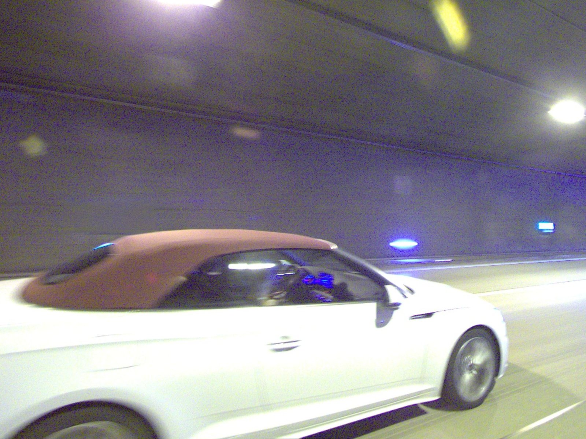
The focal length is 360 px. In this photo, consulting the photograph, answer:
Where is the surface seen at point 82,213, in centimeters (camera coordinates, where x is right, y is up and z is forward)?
(-508, 13, 895)

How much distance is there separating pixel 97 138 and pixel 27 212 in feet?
7.38

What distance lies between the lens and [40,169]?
858cm

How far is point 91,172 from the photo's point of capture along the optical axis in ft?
29.7

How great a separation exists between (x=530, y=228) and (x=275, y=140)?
47.2ft

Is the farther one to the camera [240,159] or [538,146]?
[538,146]

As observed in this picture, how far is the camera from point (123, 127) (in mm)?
9462

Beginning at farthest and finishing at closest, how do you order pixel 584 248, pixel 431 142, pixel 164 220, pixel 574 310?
pixel 584 248 > pixel 431 142 > pixel 164 220 > pixel 574 310

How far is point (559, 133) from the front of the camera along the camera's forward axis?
1339cm

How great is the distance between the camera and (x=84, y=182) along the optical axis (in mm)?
8943

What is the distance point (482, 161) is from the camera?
16265mm

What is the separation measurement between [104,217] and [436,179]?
39.9ft

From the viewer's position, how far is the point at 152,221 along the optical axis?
9.66 metres

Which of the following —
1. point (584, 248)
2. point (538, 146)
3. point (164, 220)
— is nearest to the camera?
point (164, 220)

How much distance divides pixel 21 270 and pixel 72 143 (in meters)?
8.33

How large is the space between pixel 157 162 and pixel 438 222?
11.0 meters

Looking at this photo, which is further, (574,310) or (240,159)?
(240,159)

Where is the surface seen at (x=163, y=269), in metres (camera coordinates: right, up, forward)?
(-0.71, -0.26, 2.00)

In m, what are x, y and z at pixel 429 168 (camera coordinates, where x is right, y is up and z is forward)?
(5.62, 2.03, 14.67)

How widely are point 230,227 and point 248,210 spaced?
2.45ft

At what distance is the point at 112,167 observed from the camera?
30.4 ft

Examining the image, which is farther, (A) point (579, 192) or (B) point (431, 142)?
(A) point (579, 192)

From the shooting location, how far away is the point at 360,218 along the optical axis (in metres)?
12.9
